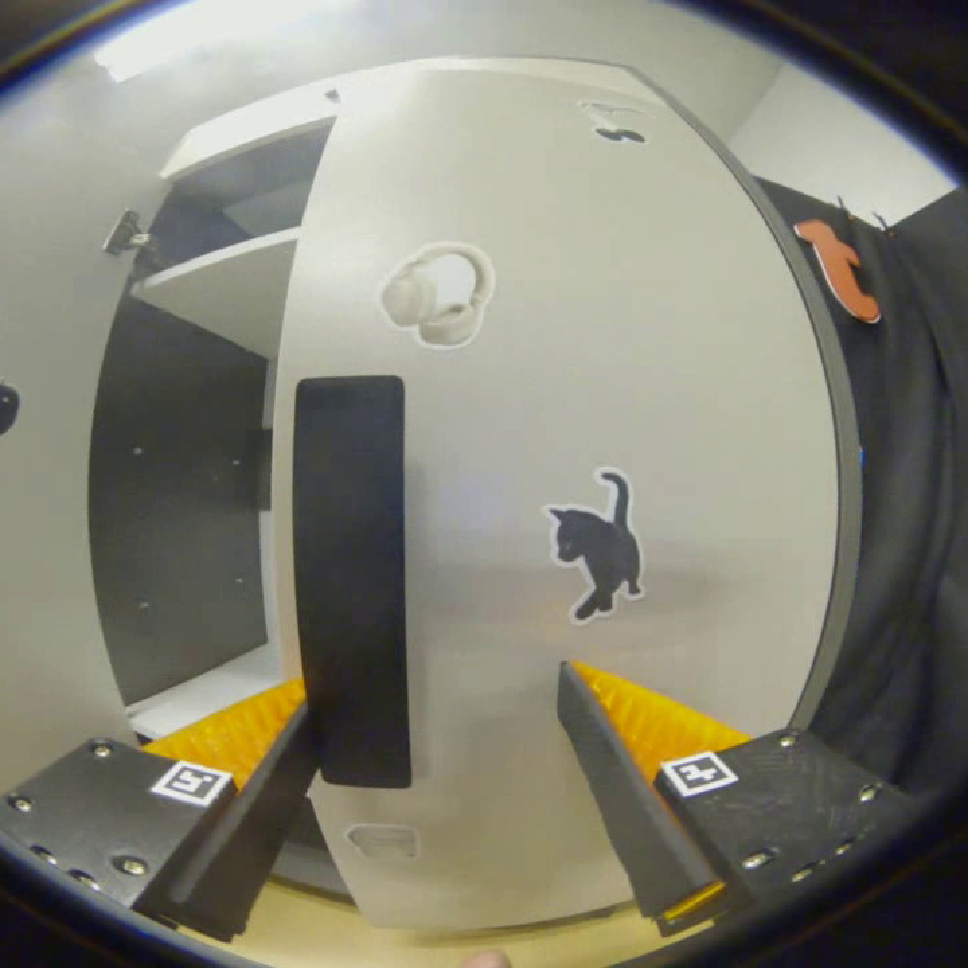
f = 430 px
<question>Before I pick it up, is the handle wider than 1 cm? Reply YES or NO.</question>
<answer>YES.</answer>
